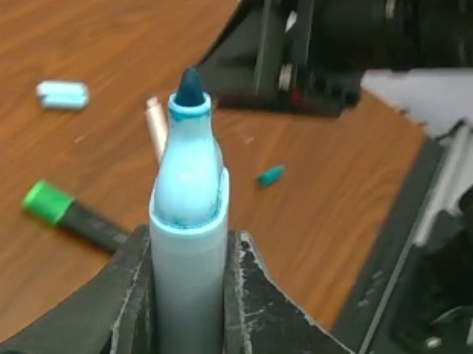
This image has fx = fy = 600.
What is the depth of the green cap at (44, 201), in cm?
48.3
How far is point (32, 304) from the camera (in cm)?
43.3
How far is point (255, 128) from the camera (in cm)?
65.7
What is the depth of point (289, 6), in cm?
33.5
